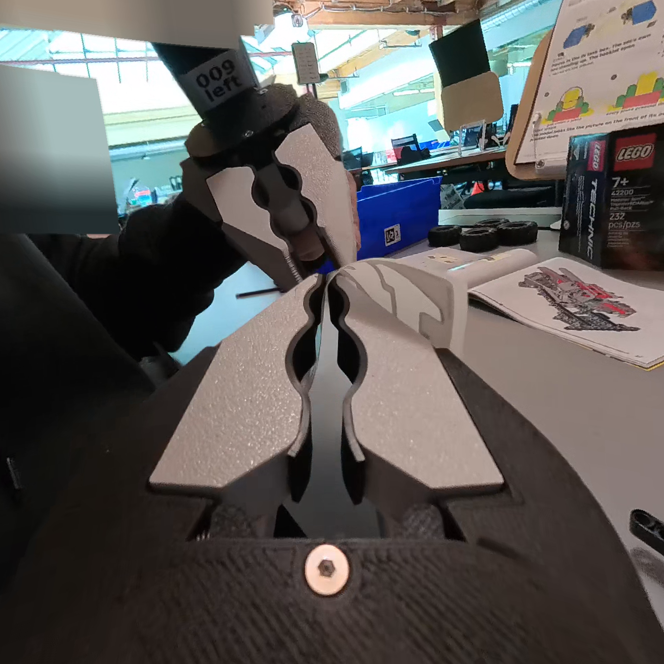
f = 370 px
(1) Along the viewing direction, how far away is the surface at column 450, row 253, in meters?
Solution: ~0.574 meters
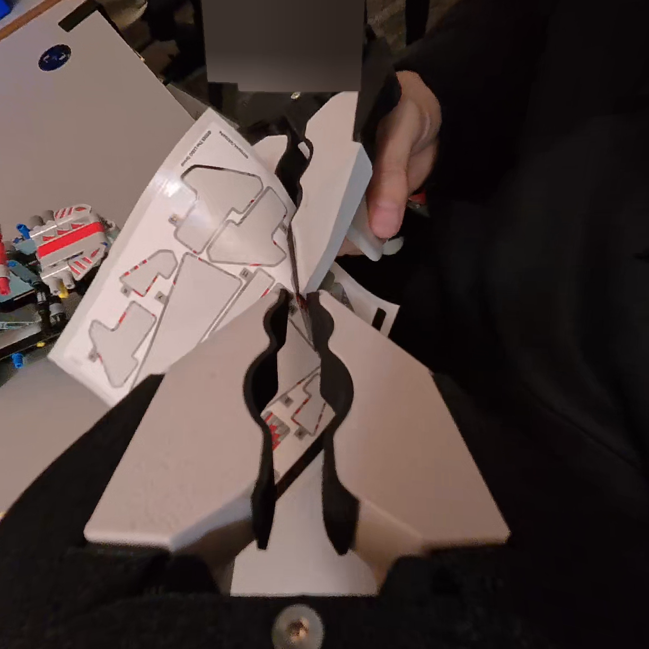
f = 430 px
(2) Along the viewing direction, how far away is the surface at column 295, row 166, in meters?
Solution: ~0.198 meters
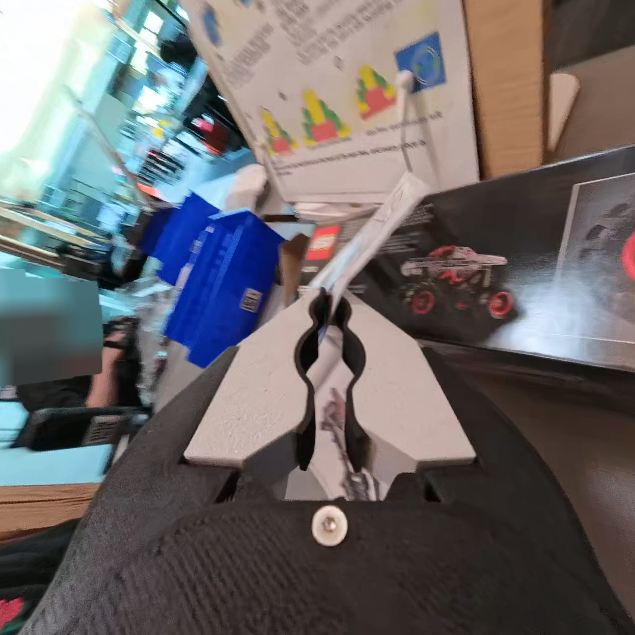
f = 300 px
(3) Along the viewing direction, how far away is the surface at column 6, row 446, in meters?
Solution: ~3.296 meters
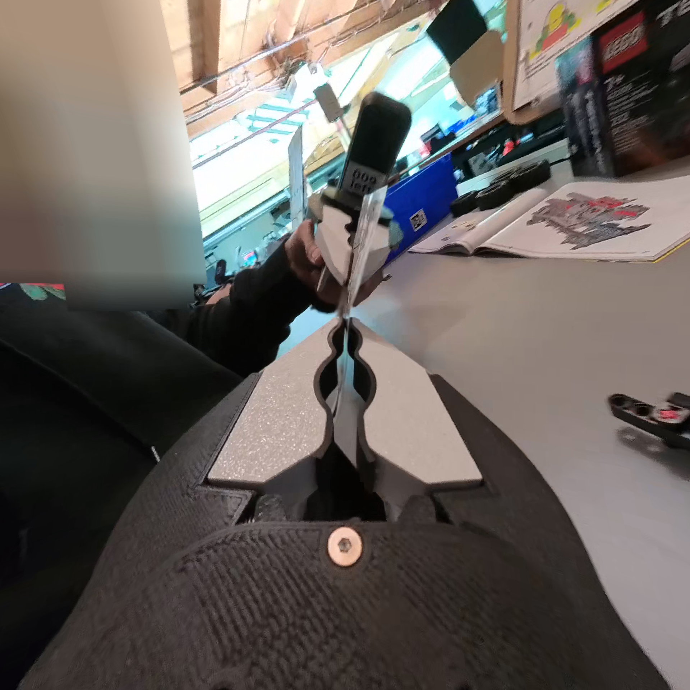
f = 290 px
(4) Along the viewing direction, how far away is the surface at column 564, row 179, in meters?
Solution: ~0.412 meters
